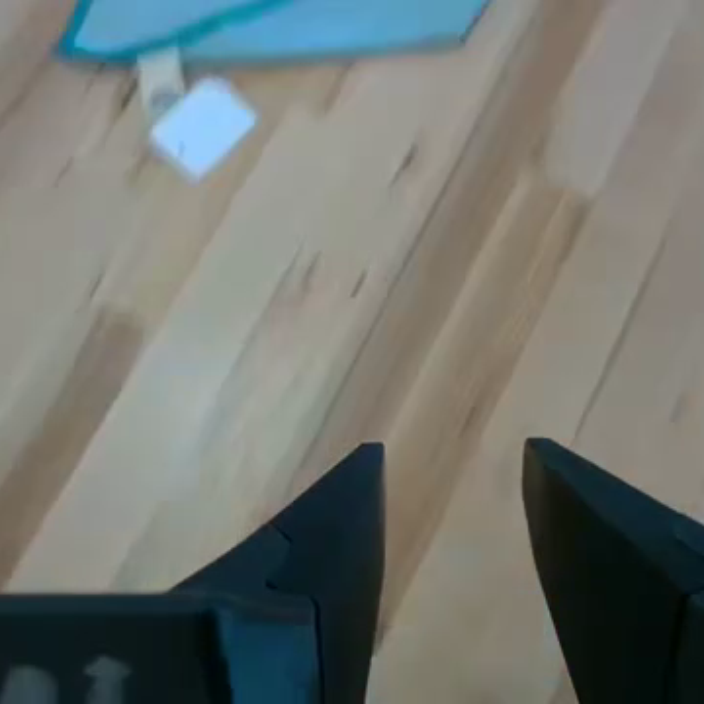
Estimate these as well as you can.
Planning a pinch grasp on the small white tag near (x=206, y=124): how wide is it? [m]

About 0.052 metres.

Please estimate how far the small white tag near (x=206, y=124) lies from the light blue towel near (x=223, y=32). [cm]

About 5.5 centimetres.

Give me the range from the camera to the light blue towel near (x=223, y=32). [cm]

About 35.1 centimetres.

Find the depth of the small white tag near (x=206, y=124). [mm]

About 344 millimetres.

